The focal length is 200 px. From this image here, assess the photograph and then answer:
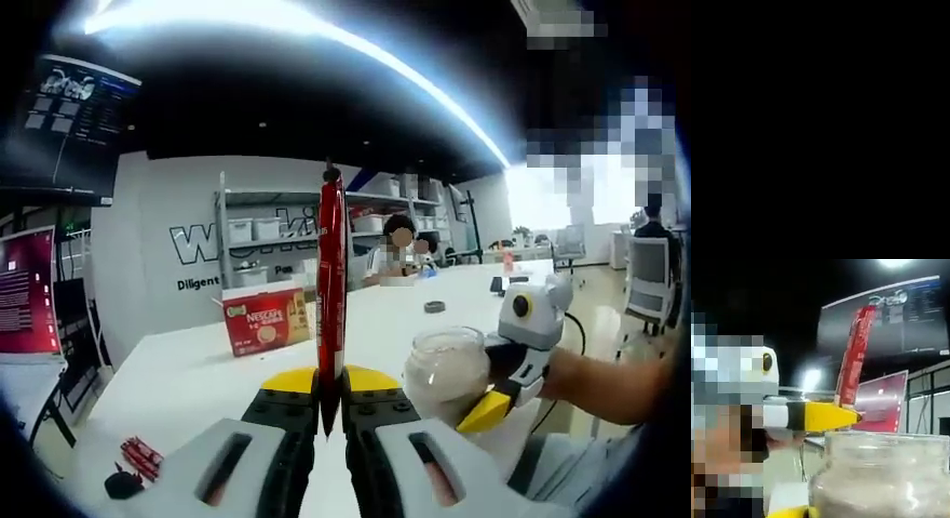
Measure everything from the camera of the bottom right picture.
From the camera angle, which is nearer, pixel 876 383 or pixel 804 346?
pixel 876 383

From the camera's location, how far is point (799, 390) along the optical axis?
18.165 feet

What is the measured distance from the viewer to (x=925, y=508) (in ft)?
0.177

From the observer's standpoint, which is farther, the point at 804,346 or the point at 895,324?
the point at 804,346

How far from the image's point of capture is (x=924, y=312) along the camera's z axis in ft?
2.048

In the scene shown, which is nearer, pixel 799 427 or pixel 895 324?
pixel 799 427

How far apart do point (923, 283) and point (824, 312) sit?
499mm

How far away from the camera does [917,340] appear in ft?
2.072

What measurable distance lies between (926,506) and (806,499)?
0.425 m

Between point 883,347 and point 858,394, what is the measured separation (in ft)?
0.931

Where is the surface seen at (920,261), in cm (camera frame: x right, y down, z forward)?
(91.1, -142.7, 167.1)

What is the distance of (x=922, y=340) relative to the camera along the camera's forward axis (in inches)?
24.25

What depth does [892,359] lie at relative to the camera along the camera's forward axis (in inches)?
27.46

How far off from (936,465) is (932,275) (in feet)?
2.707

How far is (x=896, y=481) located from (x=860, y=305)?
2.884 feet

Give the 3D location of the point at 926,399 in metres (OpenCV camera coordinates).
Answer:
(2.526, 0.229, 4.354)

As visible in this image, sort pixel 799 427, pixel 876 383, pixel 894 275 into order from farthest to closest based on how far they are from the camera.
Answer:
pixel 894 275, pixel 876 383, pixel 799 427

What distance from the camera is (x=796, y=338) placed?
382.1cm

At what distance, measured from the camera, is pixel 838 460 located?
0.075m

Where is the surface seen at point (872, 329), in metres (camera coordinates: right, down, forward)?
(0.195, -0.243, 0.769)

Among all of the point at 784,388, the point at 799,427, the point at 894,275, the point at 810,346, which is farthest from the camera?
the point at 784,388

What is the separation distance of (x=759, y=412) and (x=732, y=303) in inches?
127.35

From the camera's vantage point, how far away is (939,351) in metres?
0.571
